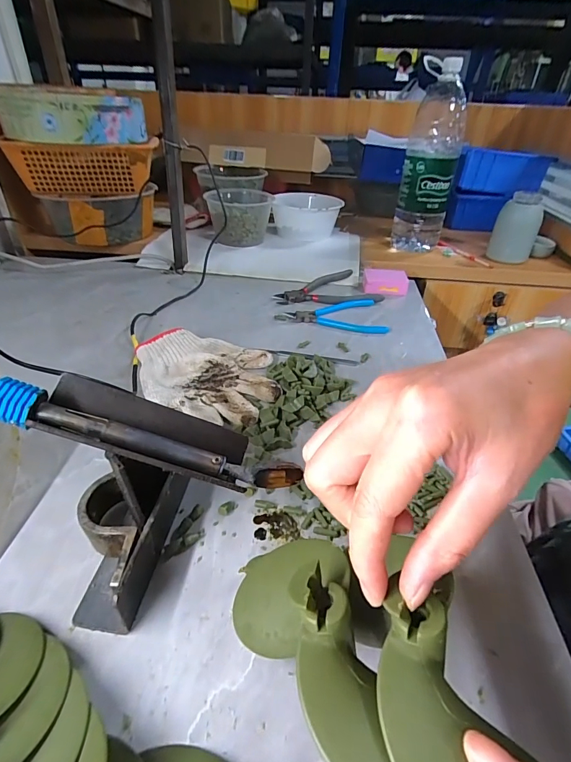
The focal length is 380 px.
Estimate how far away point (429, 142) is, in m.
0.71
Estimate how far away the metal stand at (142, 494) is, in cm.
25.3
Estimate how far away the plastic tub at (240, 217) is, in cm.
81.2
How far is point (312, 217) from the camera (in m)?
0.84
